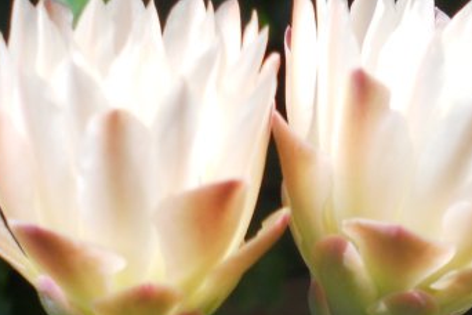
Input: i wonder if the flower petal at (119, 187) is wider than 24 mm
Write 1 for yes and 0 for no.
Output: 0
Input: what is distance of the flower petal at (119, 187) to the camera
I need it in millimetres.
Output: Approximately 229 mm.
